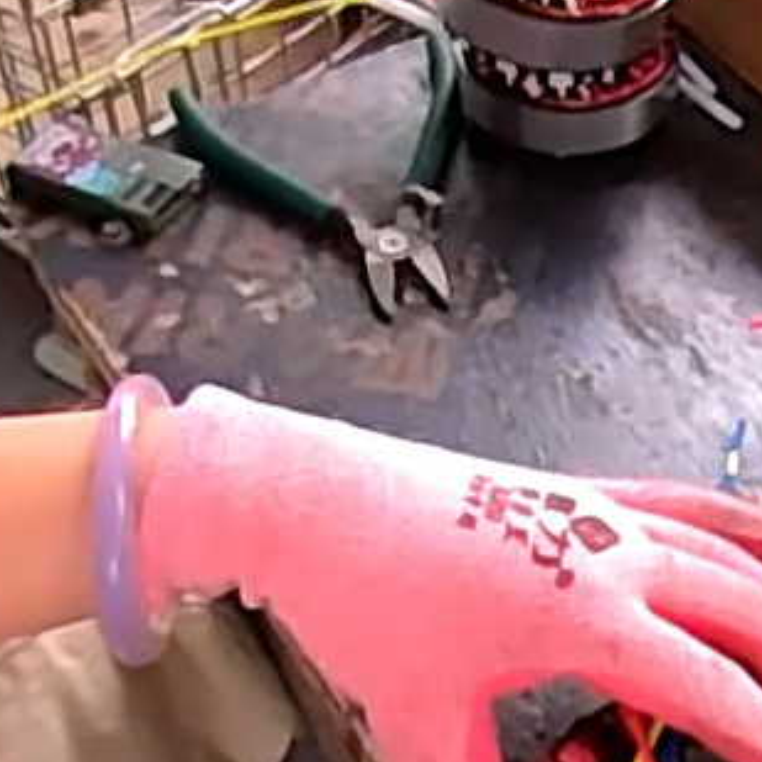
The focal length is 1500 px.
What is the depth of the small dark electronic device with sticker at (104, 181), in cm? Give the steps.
Opposite edges: (17, 154), (184, 209)
True span ≈ 6.7 cm
Span in pixels = √((184 - 17)² + (209 - 154)²) = 176 px
Depth = focal length × true span / span in pixels = 1500 × 6.7 / 176 = 57.1 cm
